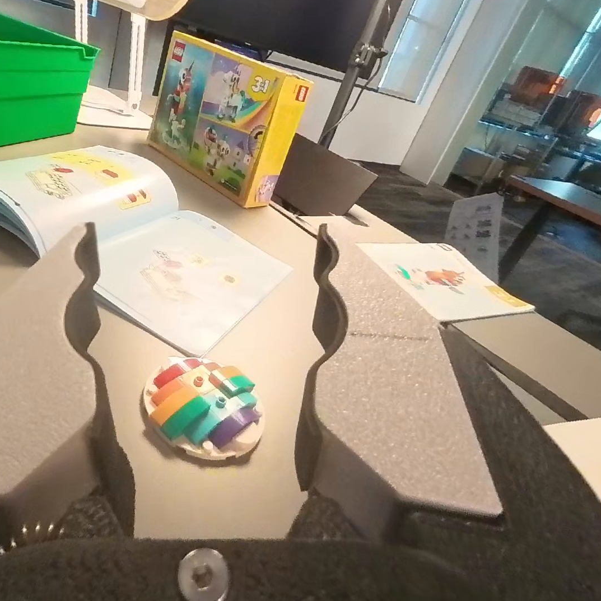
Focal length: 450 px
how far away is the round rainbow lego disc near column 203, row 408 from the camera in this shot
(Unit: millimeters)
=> 212 mm
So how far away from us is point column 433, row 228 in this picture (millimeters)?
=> 3850 mm
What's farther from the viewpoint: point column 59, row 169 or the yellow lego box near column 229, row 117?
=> The yellow lego box near column 229, row 117
